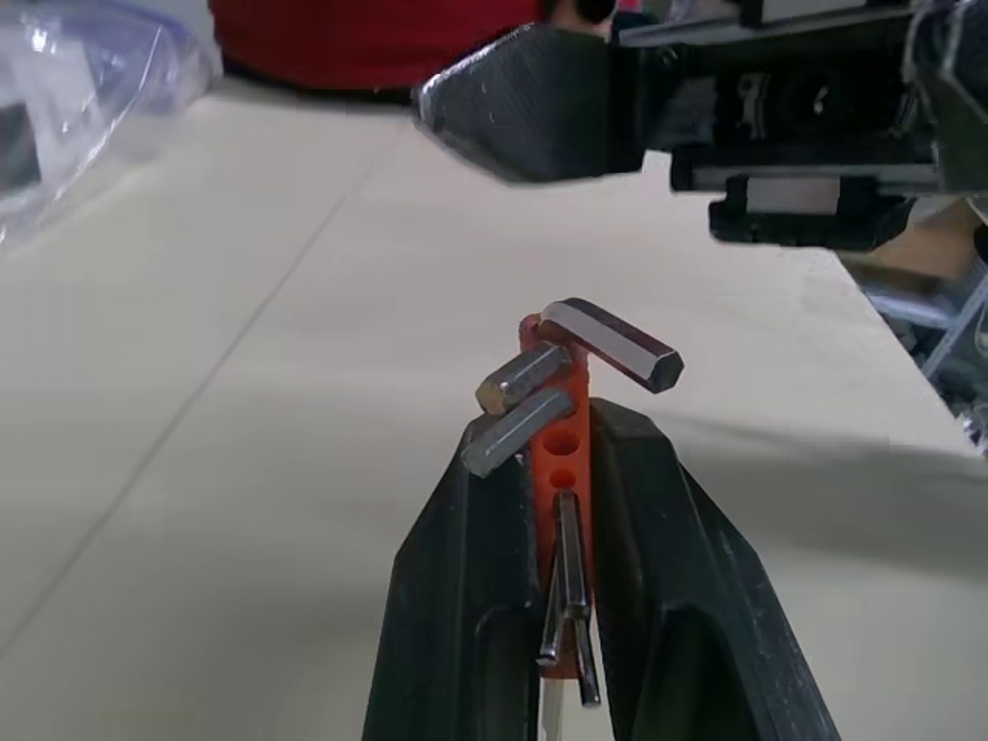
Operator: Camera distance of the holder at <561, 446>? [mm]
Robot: 80 mm.
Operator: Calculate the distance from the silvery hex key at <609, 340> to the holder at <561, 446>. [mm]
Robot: 15 mm.
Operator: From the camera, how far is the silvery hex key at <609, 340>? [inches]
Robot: 3.1 in.
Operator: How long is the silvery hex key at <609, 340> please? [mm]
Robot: 20 mm.
